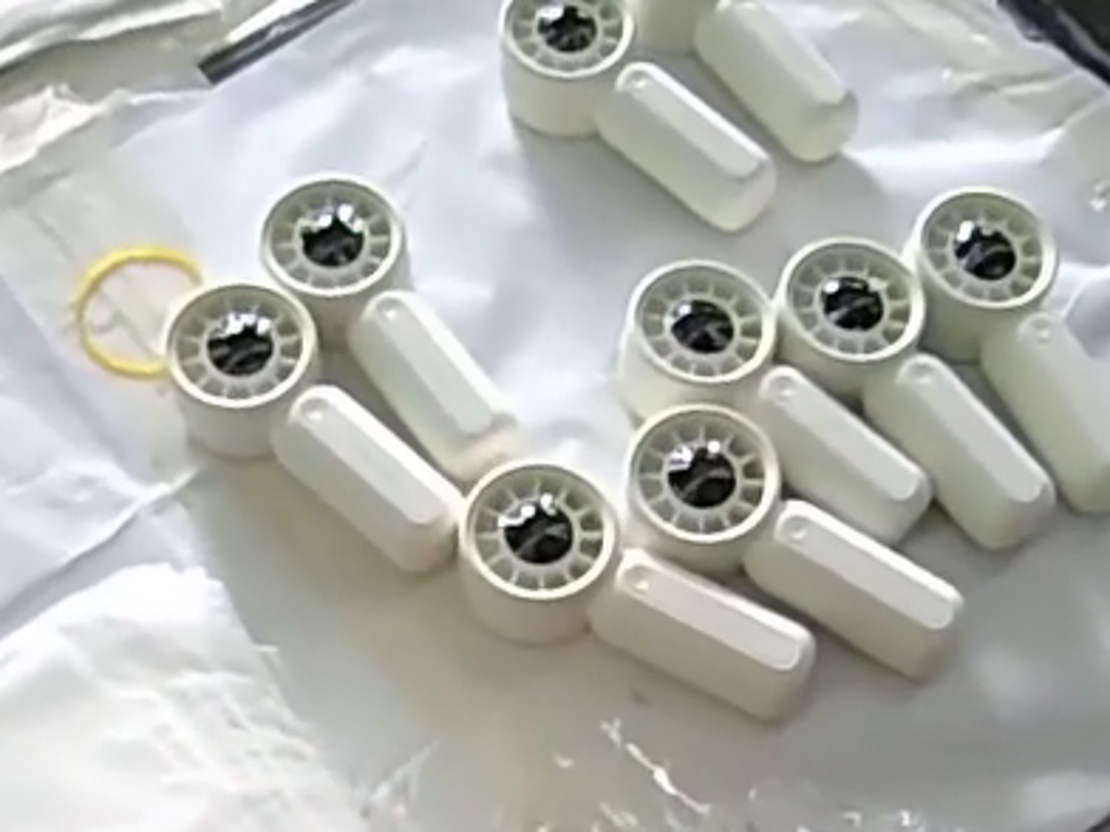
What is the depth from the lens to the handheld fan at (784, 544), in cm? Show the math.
Edges: (629, 448), (961, 614)
Physical size parallel to the image plane ≈ 11.2 cm
Size in pixels = sqrt((961 - 629)^2 + (614 - 448)^2) = 371 px
Focal length ≈ 1590 px
Depth = focal length * physical size / size in pixels = 1590 * 11.2 / 371 = 48.0 cm
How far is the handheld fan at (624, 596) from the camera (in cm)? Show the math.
Edges: (456, 525), (814, 644)
Physical size parallel to the image plane ≈ 11.2 cm
Size in pixels = sqrt((814 - 456)^2 + (644 - 525)^2) = 377 px
Depth = focal length * physical size / size in pixels = 1590 * 11.2 / 377 = 47.2 cm
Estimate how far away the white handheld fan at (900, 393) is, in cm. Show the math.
Edges: (791, 258), (1051, 512)
Physical size parallel to the image plane ≈ 11.4 cm
Size in pixels = sqrt((1051 - 791)^2 + (512 - 258)^2) = 363 px
Depth = focal length * physical size / size in pixels = 1590 * 11.4 / 363 = 49.9 cm
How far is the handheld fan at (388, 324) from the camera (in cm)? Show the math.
Edges: (288, 190), (513, 449)
Physical size parallel to the image plane ≈ 10.9 cm
Size in pixels = sqrt((513 - 288)^2 + (449 - 190)^2) = 343 px
Depth = focal length * physical size / size in pixels = 1590 * 10.9 / 343 = 50.5 cm
